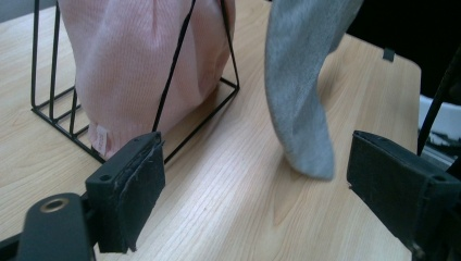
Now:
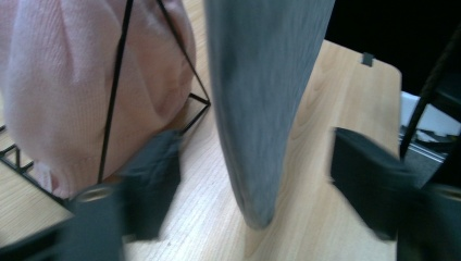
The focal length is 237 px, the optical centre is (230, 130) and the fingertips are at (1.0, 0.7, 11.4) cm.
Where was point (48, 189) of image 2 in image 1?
[101, 152]
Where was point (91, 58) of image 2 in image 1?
[173, 26]
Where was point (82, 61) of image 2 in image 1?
[164, 28]
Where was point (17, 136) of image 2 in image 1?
[89, 98]
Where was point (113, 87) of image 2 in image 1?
[174, 57]
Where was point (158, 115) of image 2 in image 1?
[199, 92]
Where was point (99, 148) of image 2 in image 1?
[154, 114]
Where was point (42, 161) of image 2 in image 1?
[102, 124]
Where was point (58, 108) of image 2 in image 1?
[133, 71]
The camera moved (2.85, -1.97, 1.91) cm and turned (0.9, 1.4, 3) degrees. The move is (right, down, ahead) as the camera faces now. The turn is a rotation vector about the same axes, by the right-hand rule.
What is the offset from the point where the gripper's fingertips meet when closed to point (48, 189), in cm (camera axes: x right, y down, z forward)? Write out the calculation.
Match in image 1: (101, 152)
Lens distortion: small
With the camera's turn undone = (101, 152) rotated by (-0.9, -1.4, -3) degrees = (95, 163)
Disparity in x = 95 - 48 = 47 px
Pixels from centre = 95 - 230 = -135 px
Depth = (focal length × move right - pixels from centre × move ahead) / disparity = (237 × 2.85 - (-135) × 1.91) / 47 = (675.45 - (-257.85)) / 47 = 933.3 / 47 = 19.9 cm
Right of the camera ≈ -15.5 cm
Down from the camera ≈ 5.0 cm
Offset = (right, down, depth) - fingertips = (-15.5, 5.0, 19.9) - (1.0, 0.7, 11.4) = (-16.5, 4.3, 8.5) cm
Between the fingers? no
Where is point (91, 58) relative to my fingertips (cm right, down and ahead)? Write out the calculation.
Match in image 1: (173, 26)
Lens distortion: small
With the camera's turn undone = (173, 26) rotated by (-0.9, -1.4, -3) degrees = (162, 33)
Disparity in x = 162 - 91 = 71 px
Pixels from centre = 162 - 230 = -68 px
Depth = (focal length × move right - pixels from centre × move ahead) / disparity = (237 × 2.85 - (-68) × 1.91) / 71 = (675.45 - (-129.88)) / 71 = 805.33 / 71 = 11.3 cm
Right of the camera = (x - centre x) × depth / focal length = (91 - 230) × 11.3 / 237 = -6.6 cm
Down from the camera = (y - centre y) × depth / focal length = (58 - 130) × 11.3 / 237 = -3.4 cm
Offset = (right, down, depth) - fingertips = (-6.6, -3.4, 11.3) - (1.0, 0.7, 11.4) = (-7.6, -4.1, -0.1) cm
Between the fingers? no
